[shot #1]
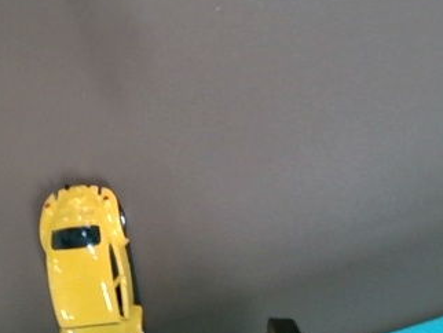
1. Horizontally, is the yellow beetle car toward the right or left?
left
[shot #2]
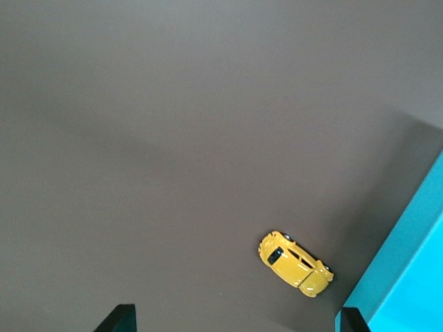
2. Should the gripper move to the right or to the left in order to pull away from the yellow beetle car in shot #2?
left
